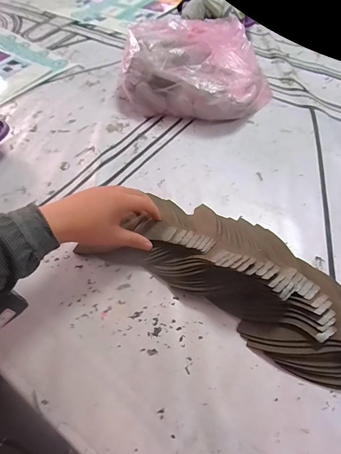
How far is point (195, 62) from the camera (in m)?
0.62
